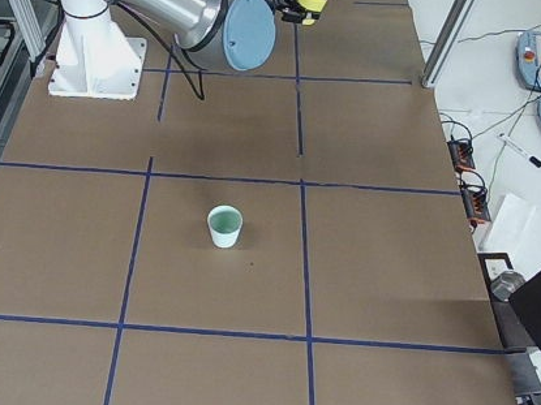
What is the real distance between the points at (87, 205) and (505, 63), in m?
1.49
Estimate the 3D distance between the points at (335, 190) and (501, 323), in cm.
46.5
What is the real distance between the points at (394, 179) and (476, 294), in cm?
34.2
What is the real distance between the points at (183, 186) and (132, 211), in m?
0.14
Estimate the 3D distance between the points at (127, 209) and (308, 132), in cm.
54.6
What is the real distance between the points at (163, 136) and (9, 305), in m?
0.58
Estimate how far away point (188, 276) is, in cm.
108.9
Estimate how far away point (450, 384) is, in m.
0.96
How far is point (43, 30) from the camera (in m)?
1.40
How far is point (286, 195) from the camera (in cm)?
121.9
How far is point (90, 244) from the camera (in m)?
1.14
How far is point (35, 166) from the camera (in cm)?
126.9
